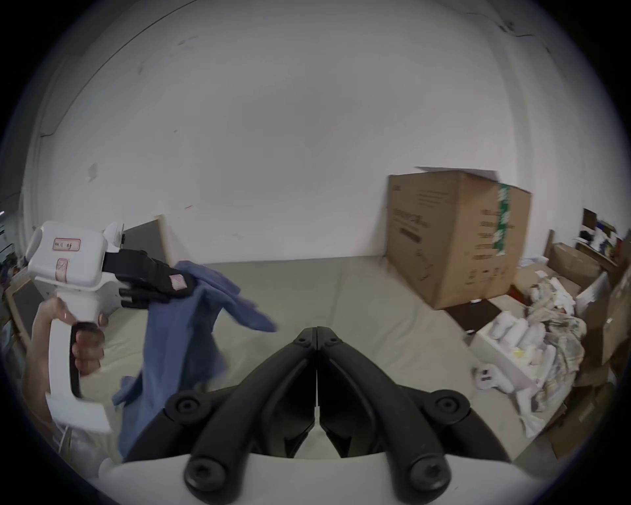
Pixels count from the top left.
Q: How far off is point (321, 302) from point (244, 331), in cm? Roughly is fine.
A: 30 cm or so.
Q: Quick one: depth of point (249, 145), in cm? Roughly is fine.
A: 91 cm or so.
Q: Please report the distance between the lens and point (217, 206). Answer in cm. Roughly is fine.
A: Somewhere near 103 cm.
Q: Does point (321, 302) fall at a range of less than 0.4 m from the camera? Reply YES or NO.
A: NO.
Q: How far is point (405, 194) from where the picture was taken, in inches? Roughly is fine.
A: Its depth is about 32 in.
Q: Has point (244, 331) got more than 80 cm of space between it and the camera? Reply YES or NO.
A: NO.
